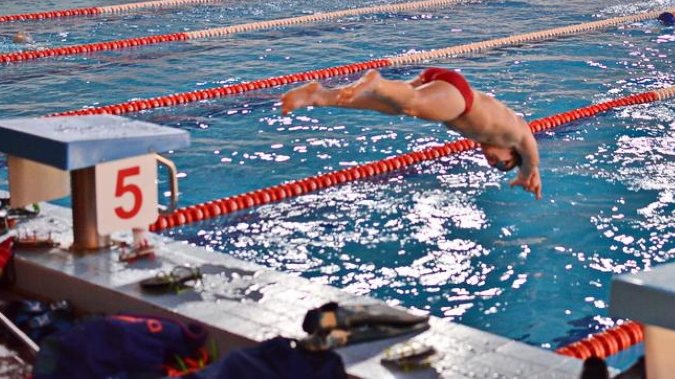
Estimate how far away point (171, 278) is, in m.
3.230
